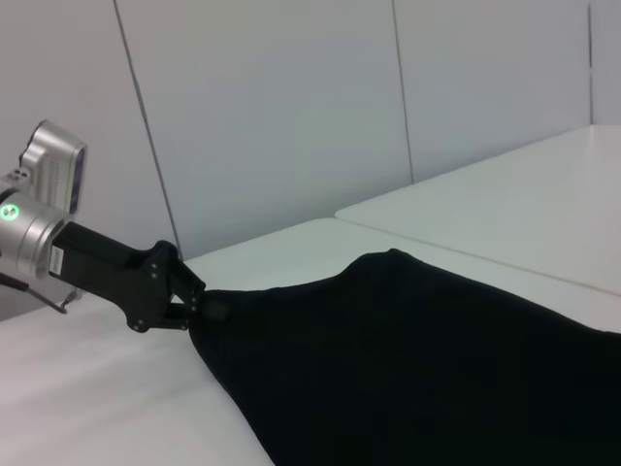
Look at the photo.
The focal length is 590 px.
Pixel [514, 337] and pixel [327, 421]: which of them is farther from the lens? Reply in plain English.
When pixel [514, 337] and pixel [327, 421] are compared by camera distance, the farther is pixel [514, 337].

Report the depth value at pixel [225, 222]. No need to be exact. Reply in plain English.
The distance from the camera to pixel [225, 222] is 84cm.

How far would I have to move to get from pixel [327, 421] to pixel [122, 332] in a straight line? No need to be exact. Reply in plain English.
Pixel [327, 421] and pixel [122, 332] sit about 29cm from each other.

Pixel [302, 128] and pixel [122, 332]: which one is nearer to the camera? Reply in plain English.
Of pixel [302, 128] and pixel [122, 332], the shallower in depth is pixel [122, 332].

